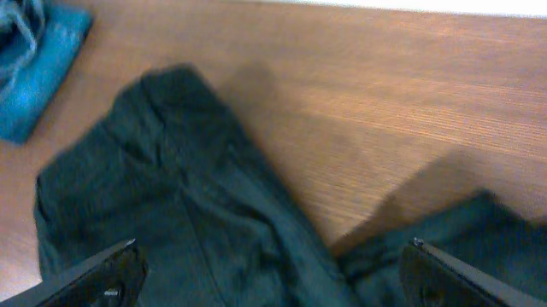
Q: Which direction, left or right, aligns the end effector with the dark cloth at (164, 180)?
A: The dark cloth at (164, 180)? left.
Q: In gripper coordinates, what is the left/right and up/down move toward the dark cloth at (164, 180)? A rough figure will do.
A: The gripper should go 11 centimeters to the left and 7 centimeters down.
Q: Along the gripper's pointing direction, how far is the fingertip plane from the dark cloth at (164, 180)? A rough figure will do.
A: 17 centimeters along the approach axis.
